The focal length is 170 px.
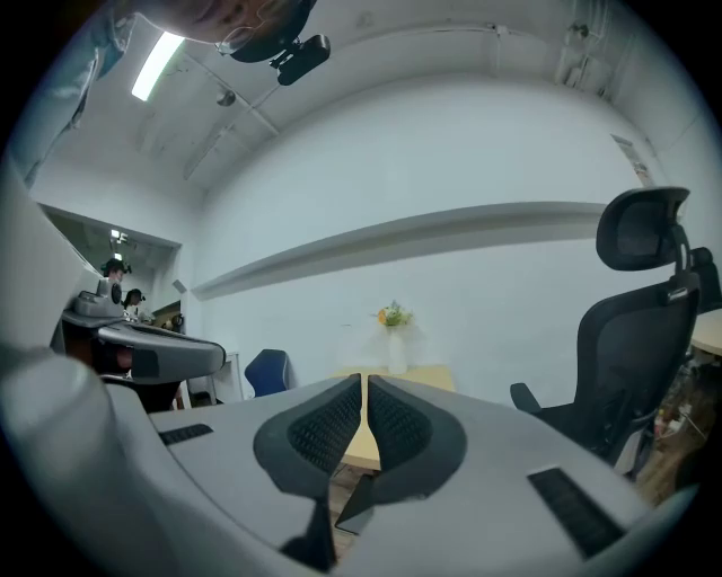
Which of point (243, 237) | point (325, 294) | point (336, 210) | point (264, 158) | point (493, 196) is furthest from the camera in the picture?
point (264, 158)

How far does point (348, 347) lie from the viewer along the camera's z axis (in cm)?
107.6

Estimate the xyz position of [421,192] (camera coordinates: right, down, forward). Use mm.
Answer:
(345, -549, 872)

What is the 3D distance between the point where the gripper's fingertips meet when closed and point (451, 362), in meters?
0.96

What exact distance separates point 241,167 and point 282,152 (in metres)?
0.98

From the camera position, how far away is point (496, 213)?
80.4cm

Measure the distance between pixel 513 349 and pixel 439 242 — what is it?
29.81 inches

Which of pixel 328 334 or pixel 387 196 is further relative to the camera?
pixel 328 334

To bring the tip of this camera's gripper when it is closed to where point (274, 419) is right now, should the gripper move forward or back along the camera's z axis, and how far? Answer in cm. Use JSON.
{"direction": "back", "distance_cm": 5.6}

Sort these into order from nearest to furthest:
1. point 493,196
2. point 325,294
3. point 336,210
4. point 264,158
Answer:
1. point 493,196
2. point 336,210
3. point 325,294
4. point 264,158

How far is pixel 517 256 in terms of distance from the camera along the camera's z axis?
2.560 ft

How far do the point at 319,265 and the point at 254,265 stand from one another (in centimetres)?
66.3

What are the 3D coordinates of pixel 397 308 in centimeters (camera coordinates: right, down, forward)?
(19.5, 11.0, 89.4)

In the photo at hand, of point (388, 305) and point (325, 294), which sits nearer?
point (388, 305)

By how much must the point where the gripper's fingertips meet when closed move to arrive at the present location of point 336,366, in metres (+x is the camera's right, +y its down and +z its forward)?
(-0.158, 0.483, 0.977)

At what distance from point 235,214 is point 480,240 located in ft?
7.71

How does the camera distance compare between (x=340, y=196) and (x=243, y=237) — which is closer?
(x=340, y=196)

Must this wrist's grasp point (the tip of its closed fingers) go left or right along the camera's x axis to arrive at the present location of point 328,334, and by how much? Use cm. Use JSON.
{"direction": "left", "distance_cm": 21.6}

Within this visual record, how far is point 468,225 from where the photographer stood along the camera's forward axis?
911 mm

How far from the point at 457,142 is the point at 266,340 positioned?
212.3 centimetres

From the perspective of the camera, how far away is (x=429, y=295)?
3.094ft

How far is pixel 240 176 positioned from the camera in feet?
5.87

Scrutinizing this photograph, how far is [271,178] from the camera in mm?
1442

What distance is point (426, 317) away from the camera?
928 mm

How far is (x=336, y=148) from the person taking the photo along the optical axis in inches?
46.28

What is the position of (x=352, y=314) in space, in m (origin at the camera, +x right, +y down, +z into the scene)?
(-0.056, 0.179, 1.100)

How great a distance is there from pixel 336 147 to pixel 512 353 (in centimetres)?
191.4
